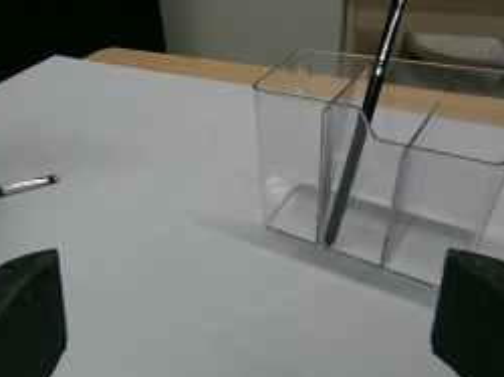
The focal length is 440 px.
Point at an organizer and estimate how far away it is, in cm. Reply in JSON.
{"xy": [454, 111], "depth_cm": 23.6}
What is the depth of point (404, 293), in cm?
24.7
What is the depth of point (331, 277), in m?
0.263
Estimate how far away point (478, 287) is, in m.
0.082
